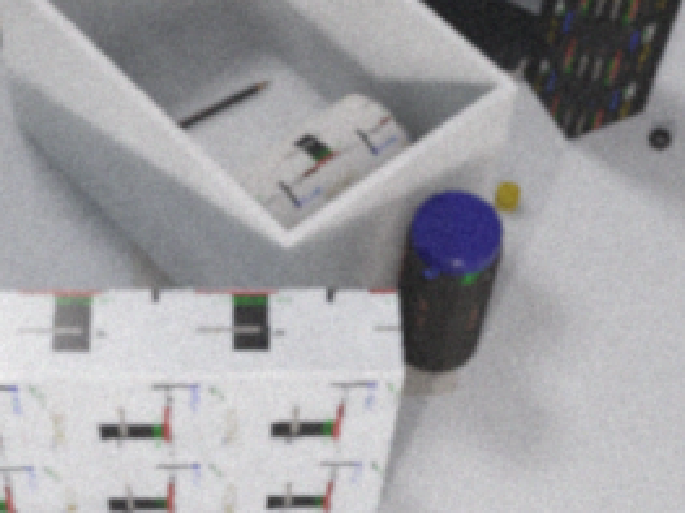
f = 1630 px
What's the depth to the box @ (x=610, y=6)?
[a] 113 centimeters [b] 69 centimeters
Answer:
[a] 113 centimeters
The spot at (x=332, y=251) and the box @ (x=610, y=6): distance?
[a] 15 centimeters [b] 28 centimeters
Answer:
[b] 28 centimeters
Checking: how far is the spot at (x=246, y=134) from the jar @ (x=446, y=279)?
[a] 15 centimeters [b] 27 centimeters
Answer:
[b] 27 centimeters
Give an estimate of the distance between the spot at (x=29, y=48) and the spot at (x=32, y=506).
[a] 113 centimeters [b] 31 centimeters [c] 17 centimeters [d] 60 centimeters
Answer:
[b] 31 centimeters
